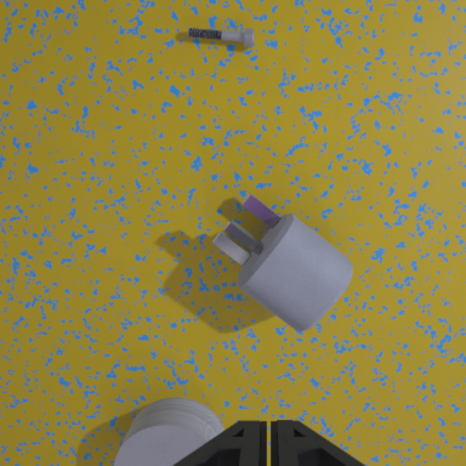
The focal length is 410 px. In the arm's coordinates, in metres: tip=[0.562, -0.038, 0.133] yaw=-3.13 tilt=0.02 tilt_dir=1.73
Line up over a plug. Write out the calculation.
Plug: pixel (287, 266)
Where the gripper would land: (267, 304)
Gap right in the picture ≈ 0.007 m
Gap up in the picture ≈ 0.018 m
Picture right, in the arm's axes = (cos(yaw), sin(yaw)) = (cos(-3.13), sin(-3.13)) = (-1.000, -0.012)
Picture up, in the arm's axes = (-sin(yaw), cos(yaw)) = (0.012, -1.000)
Move = gap right × picture right + gap up × picture up = 0.007 × (-1.000, -0.012) + 0.018 × (0.012, -1.000) = (-0.007, -0.018) m
Goal = tip + move = (0.562, -0.038) + (-0.007, -0.018) = (0.555, -0.056) m
Length of the move = √((-0.007)² + (-0.018)²) = 0.019 m
Lined up to begin with (within 0.02 m)? 0.019 < 0.02, so yes
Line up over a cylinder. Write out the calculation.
Cylinder: pixel (168, 432)
Where the gripper would land: (267, 304)
Gap right in the picture ≈ -0.047 m
Gap up in the picture ≈ -0.066 m
Picture right, in the arm's axes = (cos(yaw), sin(yaw)) = (cos(-3.13), sin(-3.13)) = (-1.000, -0.012)
Picture up, in the arm's axes = (-sin(yaw), cos(yaw)) = (0.012, -1.000)
Move = gap right × picture right + gap up × picture up = -0.047 × (-1.000, -0.012) + (-0.066) × (0.012, -1.000) = (0.046, 0.067) m
Goal = tip + move = (0.562, -0.038) + (0.046, 0.067) = (0.608, 0.029) m
Length of the move = √(0.046² + 0.067²) = 0.081 m
Lined up to begin with (within 0.02 m)? 0.081 ≥ 0.02, so no
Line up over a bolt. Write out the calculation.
Bolt: pixel (225, 35)
Where the gripper would land: (267, 304)
Gap right in the picture ≈ -0.018 m
Gap up in the picture ≈ 0.110 m
Picture right, in the arm's axes = (cos(yaw), sin(yaw)) = (cos(-3.13), sin(-3.13)) = (-1.000, -0.012)
Picture up, in the arm's axes = (-sin(yaw), cos(yaw)) = (0.012, -1.000)
Move = gap right × picture right + gap up × picture up = -0.018 × (-1.000, -0.012) + 0.110 × (0.012, -1.000) = (0.019, -0.110) m
Goal = tip + move = (0.562, -0.038) + (0.019, -0.110) = (0.581, -0.148) m
Length of the move = √(0.019² + (-0.110)²) = 0.112 m
Lined up to begin with (within 0.02 m)? 0.112 ≥ 0.02, so no
